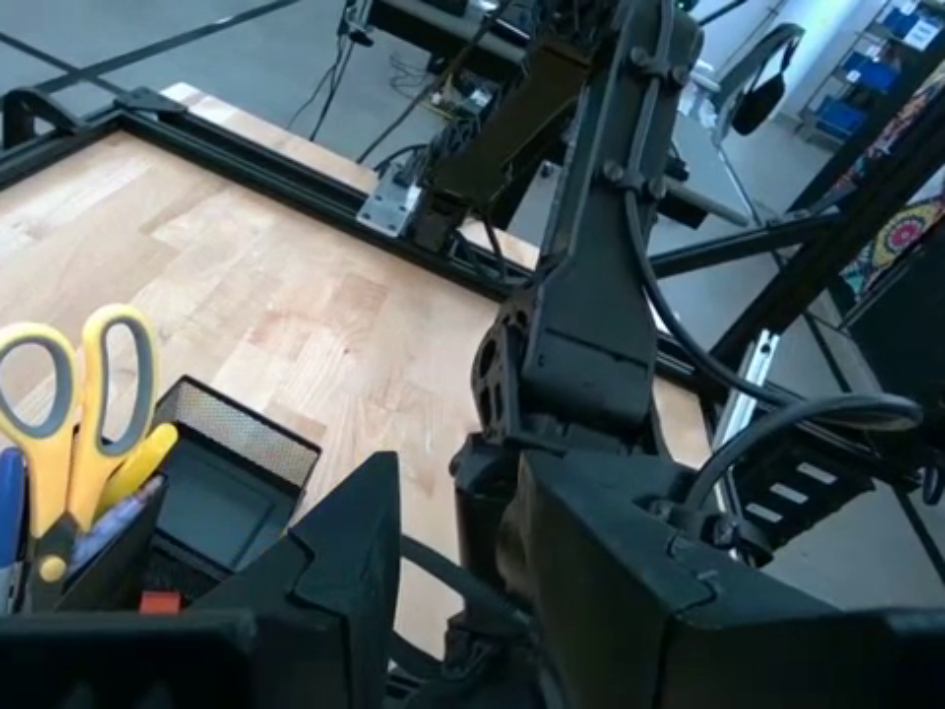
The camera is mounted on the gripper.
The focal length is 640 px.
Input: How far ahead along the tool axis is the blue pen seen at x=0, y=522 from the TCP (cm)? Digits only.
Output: 11.8
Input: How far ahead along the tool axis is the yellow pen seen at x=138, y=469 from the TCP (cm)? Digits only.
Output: 15.4
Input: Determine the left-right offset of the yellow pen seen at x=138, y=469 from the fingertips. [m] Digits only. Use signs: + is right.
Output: -0.125
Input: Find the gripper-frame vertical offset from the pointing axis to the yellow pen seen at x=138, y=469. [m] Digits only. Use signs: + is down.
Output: 0.087
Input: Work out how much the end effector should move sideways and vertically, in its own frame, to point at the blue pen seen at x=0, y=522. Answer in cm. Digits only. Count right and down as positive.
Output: -16.8, 9.1
